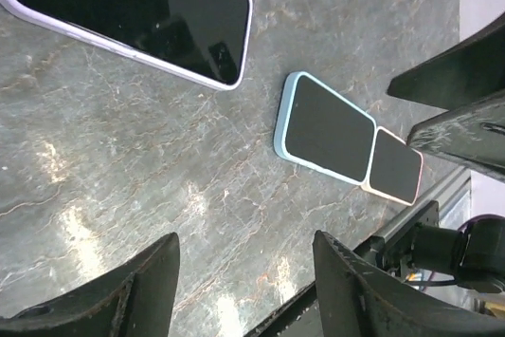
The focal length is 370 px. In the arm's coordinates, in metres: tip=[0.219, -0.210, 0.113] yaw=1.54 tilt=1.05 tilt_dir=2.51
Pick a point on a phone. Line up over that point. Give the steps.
Phone: pixel (325, 134)
Going straight down, the gripper lands at: (124, 216)
Error right in the picture ≈ 0.192 m
Error up in the picture ≈ 0.059 m
Picture right, in the arm's axes = (cos(yaw), sin(yaw)) = (cos(1.54), sin(1.54)) = (0.031, 1.000)
Picture up, in the arm's axes = (-sin(yaw), cos(yaw)) = (-1.000, 0.031)
Move = error right × picture right + error up × picture up = 0.192 × (0.031, 1.000) + 0.059 × (-1.000, 0.031) = (-0.053, 0.194) m
Target = tip + move = (0.219, -0.210) + (-0.053, 0.194) = (0.166, -0.016) m
Distance to move = √((-0.053)² + 0.194²) = 0.201 m
Lined up to begin with (within 0.02 m)? 0.201 ≥ 0.02, so no
